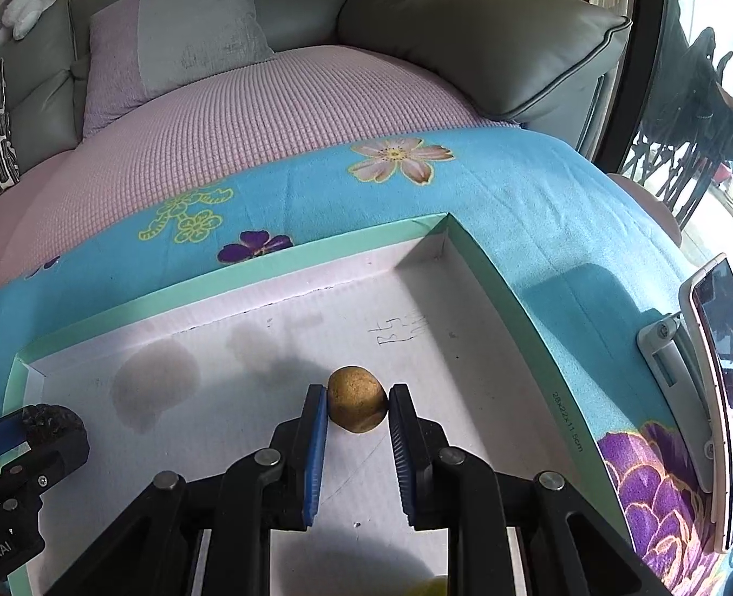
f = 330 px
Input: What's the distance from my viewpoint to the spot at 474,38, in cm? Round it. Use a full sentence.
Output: The spot at 474,38 is at a depth of 32 cm.
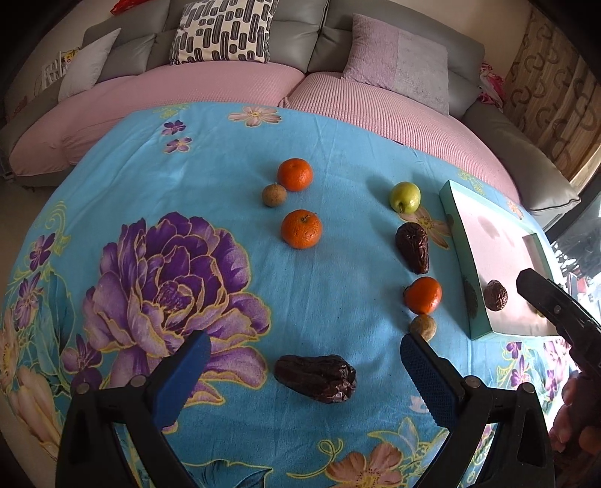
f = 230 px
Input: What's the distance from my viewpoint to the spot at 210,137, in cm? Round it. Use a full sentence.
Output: The spot at 210,137 is at a depth of 27 cm.
